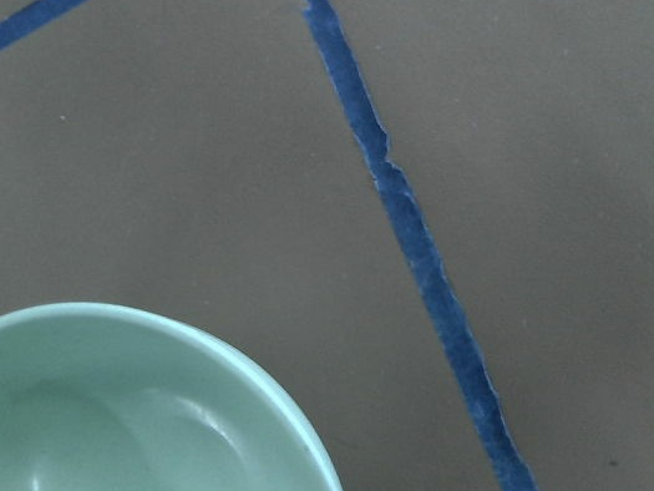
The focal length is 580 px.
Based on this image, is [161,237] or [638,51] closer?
[638,51]

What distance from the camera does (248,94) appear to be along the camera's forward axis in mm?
189

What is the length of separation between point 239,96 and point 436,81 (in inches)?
2.50

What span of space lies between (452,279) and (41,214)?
145 millimetres

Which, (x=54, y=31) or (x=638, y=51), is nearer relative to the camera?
(x=638, y=51)

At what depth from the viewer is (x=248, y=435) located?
7.04 inches

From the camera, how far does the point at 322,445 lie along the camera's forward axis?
0.18m

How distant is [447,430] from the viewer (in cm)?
17.7

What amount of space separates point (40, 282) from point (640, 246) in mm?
195

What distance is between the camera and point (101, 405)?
0.596 feet

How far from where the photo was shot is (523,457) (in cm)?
17.3

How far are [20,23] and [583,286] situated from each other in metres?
0.21

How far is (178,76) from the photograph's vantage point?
19.4 centimetres

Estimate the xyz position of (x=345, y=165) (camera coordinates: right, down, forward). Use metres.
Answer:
(0.006, -0.025, 0.183)

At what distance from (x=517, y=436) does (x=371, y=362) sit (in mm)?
47

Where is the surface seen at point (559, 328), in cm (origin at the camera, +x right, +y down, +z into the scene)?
(6.8, 2.4, 17.1)

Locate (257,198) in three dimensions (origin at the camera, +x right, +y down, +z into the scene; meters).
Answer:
(-0.023, -0.015, 0.188)

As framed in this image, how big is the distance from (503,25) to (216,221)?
4.25 inches

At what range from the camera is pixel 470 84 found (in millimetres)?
176

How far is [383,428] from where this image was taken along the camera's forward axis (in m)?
0.18
